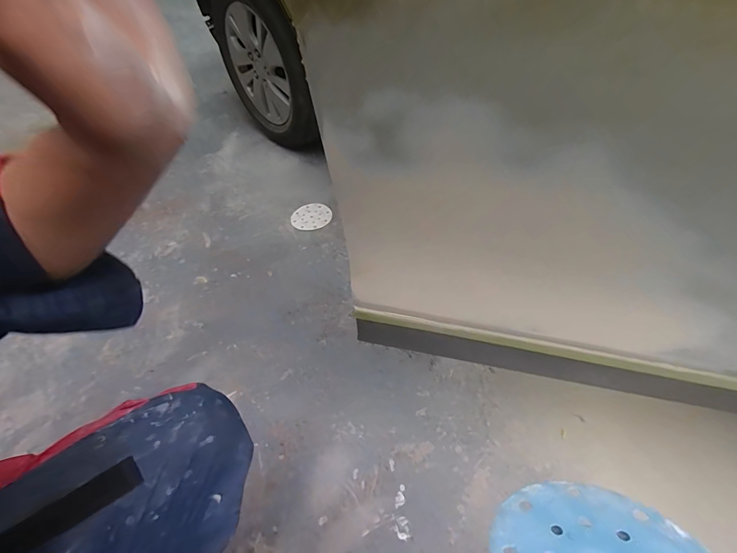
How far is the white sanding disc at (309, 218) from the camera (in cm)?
130.0
